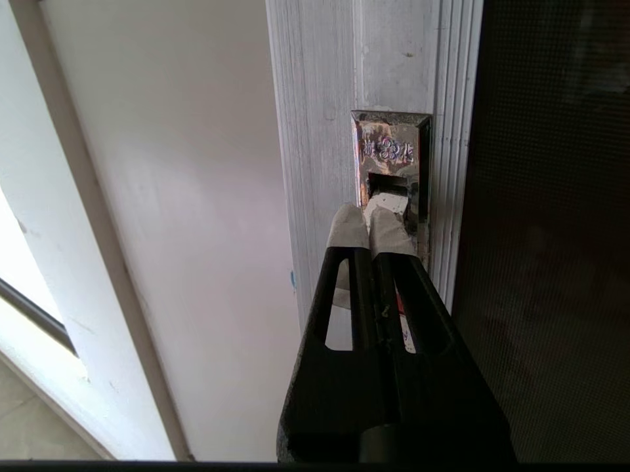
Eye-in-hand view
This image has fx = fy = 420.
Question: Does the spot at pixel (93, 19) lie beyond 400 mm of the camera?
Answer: yes

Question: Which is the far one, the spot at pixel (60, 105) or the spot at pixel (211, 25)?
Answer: spot at pixel (60, 105)

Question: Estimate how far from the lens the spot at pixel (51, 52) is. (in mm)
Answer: 644

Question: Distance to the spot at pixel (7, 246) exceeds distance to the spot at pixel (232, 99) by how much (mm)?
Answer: 1030

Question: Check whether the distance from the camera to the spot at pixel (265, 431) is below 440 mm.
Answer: no

